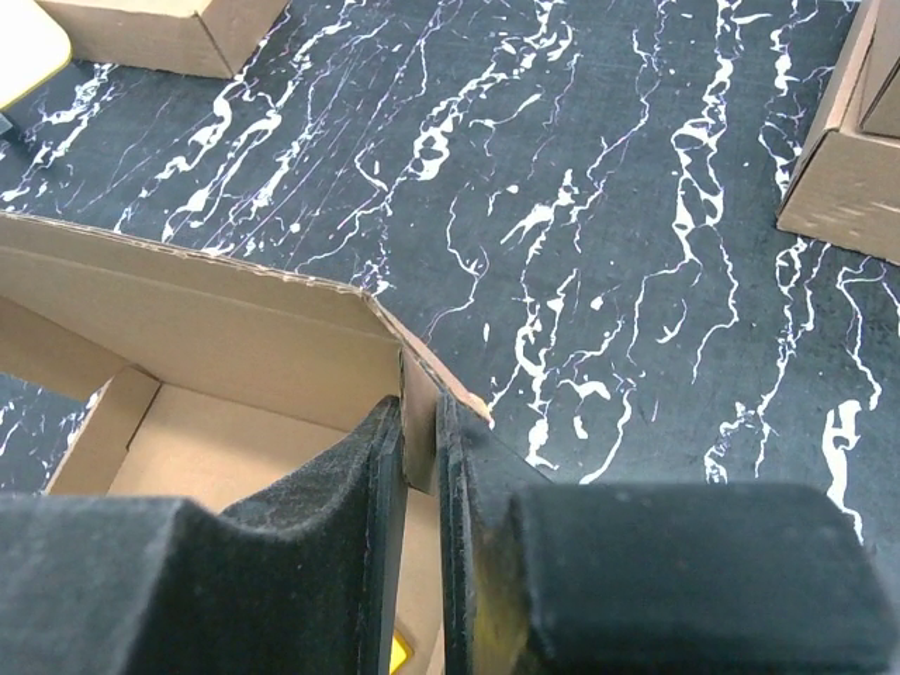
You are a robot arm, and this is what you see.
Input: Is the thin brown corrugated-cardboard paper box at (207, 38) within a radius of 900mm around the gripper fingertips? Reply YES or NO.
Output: YES.
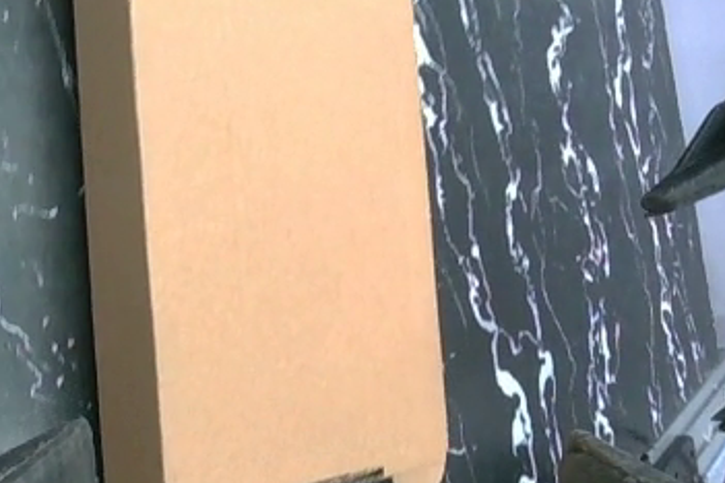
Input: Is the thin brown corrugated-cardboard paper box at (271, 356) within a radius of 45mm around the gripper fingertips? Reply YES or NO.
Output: NO.
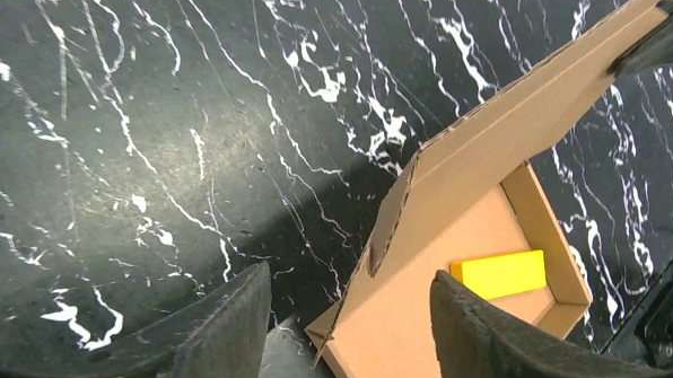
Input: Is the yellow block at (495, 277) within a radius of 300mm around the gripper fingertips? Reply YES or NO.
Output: YES.
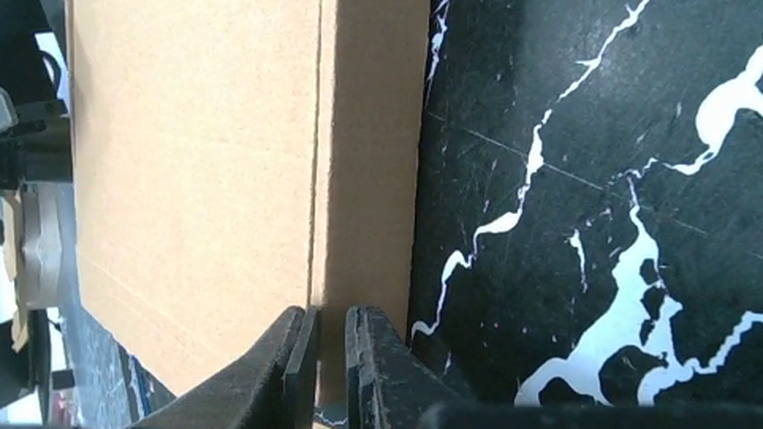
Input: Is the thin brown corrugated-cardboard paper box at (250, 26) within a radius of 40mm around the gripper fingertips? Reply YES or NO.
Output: NO.
